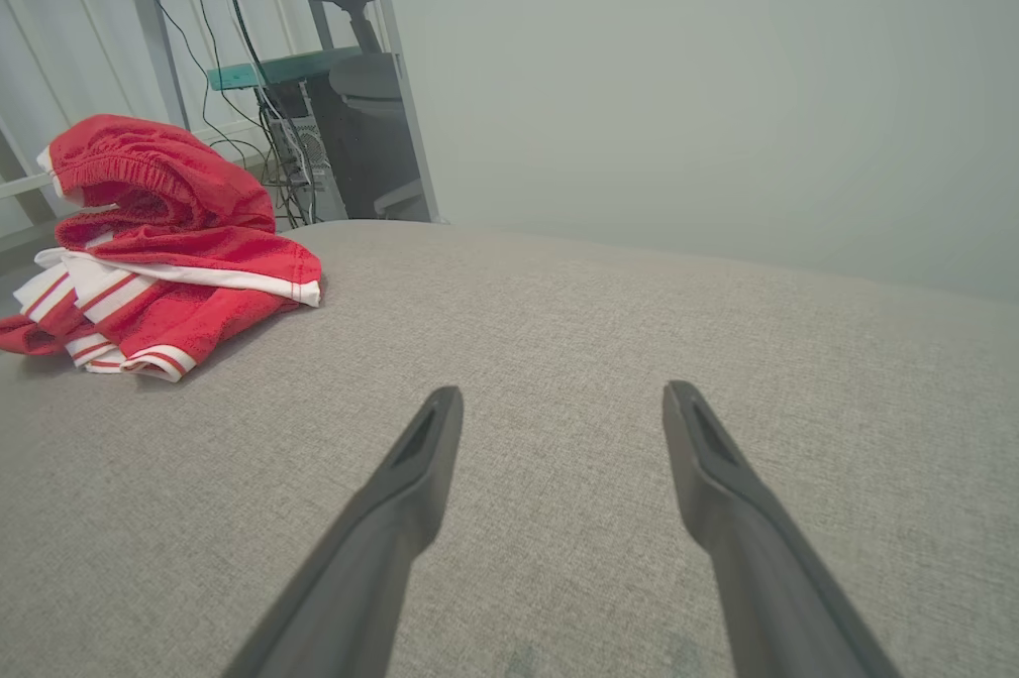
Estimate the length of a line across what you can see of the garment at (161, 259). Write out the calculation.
Physical size ≈ 17.8 cm
Edges: (55, 228), (315, 306)
Apparent size = √((315 − 55)² + (306 − 228)²) = 271 px
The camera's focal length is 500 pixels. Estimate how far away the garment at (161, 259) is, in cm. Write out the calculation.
Depth = focal length × physical size / apparent size = 500 × 17.8 / 271 = 32.8 cm
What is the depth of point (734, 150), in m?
0.577
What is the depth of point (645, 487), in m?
0.195
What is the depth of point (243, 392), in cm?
28.8
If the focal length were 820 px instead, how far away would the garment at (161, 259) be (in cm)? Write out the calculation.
Depth = focal length × physical size / apparent size = 820 × 17.8 / 271 = 53.9 cm
